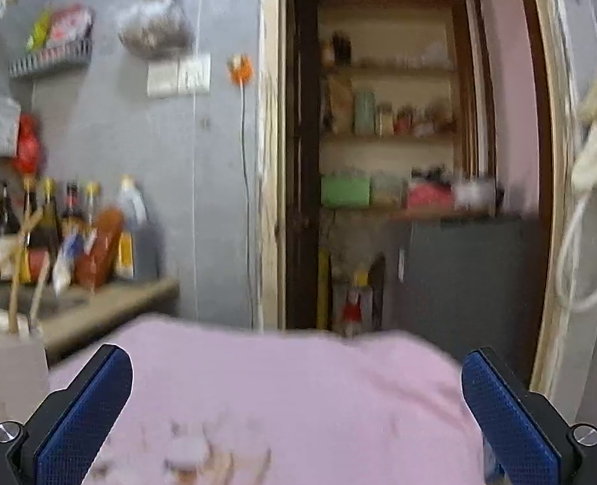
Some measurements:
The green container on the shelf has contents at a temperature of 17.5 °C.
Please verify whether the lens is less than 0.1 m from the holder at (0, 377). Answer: No.
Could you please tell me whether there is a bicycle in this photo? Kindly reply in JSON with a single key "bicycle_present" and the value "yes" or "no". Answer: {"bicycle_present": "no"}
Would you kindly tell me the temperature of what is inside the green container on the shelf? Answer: 17.5 °C
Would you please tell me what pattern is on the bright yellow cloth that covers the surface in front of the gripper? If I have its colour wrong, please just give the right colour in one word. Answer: Pink
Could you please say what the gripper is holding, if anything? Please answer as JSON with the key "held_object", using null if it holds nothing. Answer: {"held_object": null}
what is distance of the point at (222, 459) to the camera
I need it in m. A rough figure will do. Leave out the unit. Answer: 0.30
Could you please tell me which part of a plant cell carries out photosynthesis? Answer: The chloroplast
